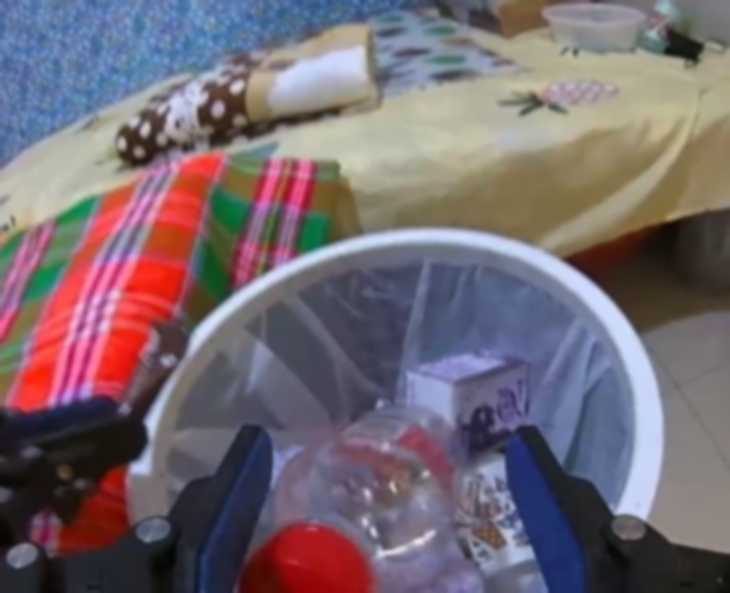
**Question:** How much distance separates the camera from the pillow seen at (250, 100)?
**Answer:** Approx. 69.4 centimeters.

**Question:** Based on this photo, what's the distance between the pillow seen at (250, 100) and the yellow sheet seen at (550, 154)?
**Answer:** Approx. 45.9 centimeters.

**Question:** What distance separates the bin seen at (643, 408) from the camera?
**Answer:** Approx. 16.1 centimeters.

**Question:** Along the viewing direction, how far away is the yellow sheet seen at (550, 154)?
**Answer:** Approx. 53.2 centimeters.

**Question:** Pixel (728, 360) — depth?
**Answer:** Approx. 67.6 centimeters.

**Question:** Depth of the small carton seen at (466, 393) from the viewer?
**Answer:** Approx. 23.4 centimeters.

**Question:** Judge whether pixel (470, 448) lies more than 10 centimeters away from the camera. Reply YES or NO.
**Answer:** YES.

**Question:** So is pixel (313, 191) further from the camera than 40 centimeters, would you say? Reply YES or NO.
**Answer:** YES.

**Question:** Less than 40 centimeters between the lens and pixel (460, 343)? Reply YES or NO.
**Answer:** YES.

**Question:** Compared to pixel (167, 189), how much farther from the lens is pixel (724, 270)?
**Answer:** Approx. 30.4 centimeters.

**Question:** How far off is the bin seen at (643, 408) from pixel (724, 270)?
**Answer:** Approx. 82.8 centimeters.

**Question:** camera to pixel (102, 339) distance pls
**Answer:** Approx. 26.7 centimeters.

